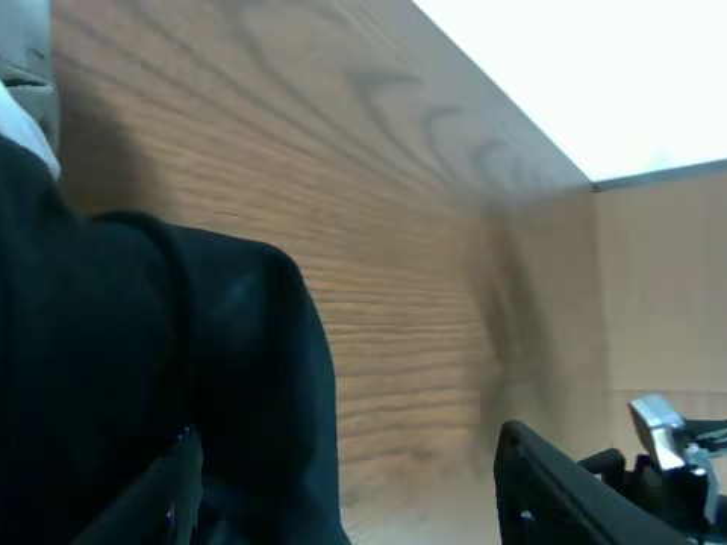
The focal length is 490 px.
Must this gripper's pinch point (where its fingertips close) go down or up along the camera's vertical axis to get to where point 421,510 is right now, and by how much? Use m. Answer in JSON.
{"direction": "down", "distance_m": 0.129}

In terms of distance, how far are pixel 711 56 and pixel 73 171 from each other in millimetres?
642

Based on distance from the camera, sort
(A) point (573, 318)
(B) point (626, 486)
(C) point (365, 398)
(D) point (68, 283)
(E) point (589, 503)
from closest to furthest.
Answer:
(E) point (589, 503) < (D) point (68, 283) < (C) point (365, 398) < (B) point (626, 486) < (A) point (573, 318)

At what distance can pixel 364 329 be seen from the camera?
298 millimetres

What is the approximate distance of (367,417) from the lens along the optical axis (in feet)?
0.96

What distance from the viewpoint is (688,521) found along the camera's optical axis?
0.35 metres

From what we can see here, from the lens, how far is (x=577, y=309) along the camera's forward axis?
2.684 ft

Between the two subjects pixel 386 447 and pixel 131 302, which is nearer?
pixel 131 302

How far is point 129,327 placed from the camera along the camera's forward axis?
0.404 ft

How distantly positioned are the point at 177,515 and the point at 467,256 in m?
0.39

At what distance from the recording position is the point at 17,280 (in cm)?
10.6

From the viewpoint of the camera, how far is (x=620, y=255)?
103.5cm

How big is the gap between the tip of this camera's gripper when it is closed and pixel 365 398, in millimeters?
202

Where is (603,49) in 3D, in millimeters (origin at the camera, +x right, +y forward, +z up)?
(244, 510, 227)

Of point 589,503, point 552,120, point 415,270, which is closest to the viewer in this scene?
point 589,503

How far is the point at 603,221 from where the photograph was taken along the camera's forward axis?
41.36 inches

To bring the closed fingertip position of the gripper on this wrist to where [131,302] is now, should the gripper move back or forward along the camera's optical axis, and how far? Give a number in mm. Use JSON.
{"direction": "forward", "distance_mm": 30}

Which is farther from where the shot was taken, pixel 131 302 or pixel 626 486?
pixel 626 486

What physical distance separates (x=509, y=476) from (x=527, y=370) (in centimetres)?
50.3

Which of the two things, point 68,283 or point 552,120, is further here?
point 552,120

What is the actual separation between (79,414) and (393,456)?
23.2 centimetres

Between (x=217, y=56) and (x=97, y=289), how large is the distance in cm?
14.3

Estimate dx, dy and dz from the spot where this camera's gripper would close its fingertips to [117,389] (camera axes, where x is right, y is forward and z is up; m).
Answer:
(-0.056, 0.024, 0.004)

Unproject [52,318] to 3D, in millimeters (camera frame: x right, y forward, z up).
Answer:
(-72, 110, -11)

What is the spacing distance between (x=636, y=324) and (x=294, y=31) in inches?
38.79

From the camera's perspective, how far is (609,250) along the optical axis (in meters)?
1.04

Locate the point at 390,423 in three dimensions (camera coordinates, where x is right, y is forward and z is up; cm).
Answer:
(1.6, 31.3, -9.6)
